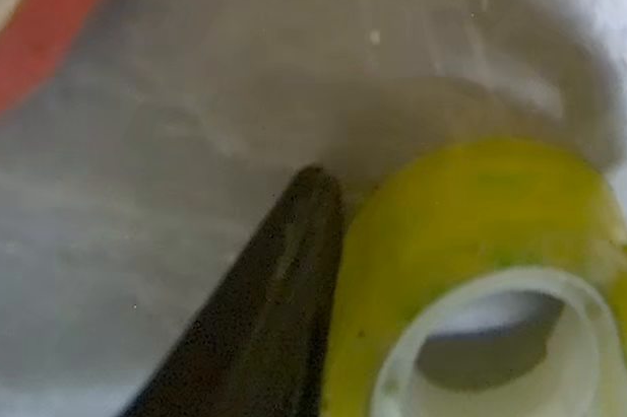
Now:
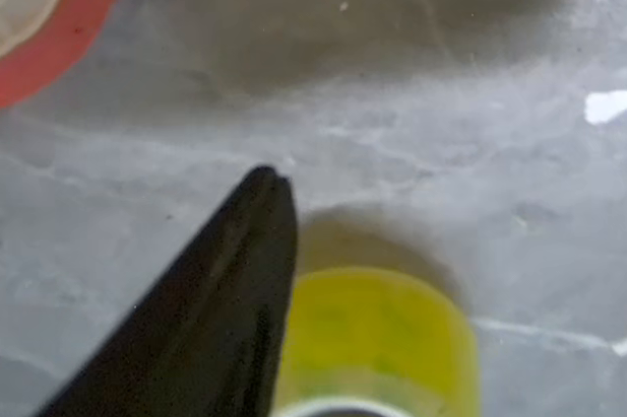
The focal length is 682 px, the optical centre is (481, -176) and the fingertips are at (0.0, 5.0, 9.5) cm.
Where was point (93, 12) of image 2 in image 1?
[60, 25]
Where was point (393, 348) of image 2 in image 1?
out of view
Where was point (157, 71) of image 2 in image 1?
[134, 108]
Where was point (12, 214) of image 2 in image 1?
out of view
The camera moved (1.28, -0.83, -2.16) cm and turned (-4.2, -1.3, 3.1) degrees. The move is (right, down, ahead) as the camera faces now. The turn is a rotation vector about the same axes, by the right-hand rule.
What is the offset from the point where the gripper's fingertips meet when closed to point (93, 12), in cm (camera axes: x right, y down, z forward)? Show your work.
Match in image 1: (60, 25)
Lens distortion: small, but non-square pixels can throw off triangulation
Depth by eye: about 10.5 cm
Right of the camera: about -6.0 cm
Down from the camera: about 2.7 cm
Offset = (right, down, depth) - fingertips = (-6.0, 2.7, 10.5) - (0.0, 5.0, 9.5) = (-6.0, -2.3, 1.0) cm
Would closing now pinch that exact spot? no
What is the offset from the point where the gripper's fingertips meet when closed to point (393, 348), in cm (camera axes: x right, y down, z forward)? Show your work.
Match in image 1: out of view, so can't triangulate
Depth by eye: about 11.7 cm
Right of the camera: about -1.5 cm
Down from the camera: about 8.4 cm
Offset = (right, down, depth) - fingertips = (-1.5, 8.4, 11.7) - (0.0, 5.0, 9.5) = (-1.5, 3.4, 2.2) cm
Would closing now pinch that exact spot? no
